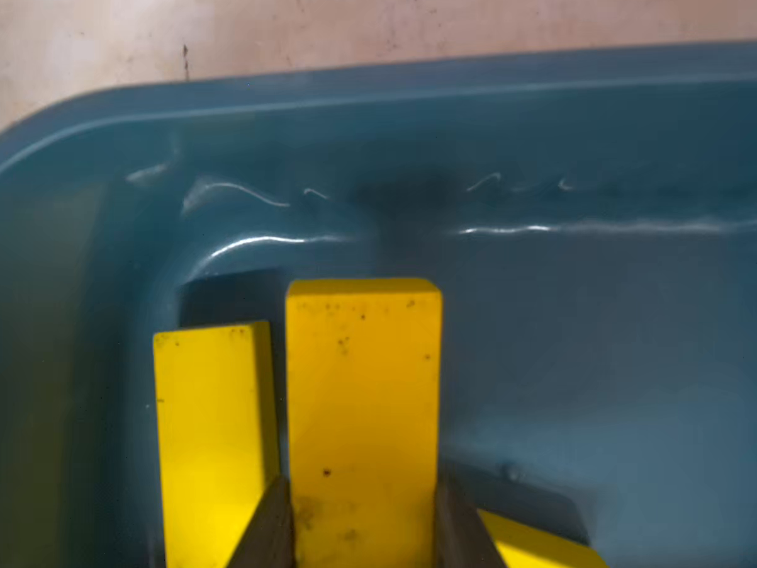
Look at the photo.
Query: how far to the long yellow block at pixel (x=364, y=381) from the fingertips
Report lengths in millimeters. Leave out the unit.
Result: 36
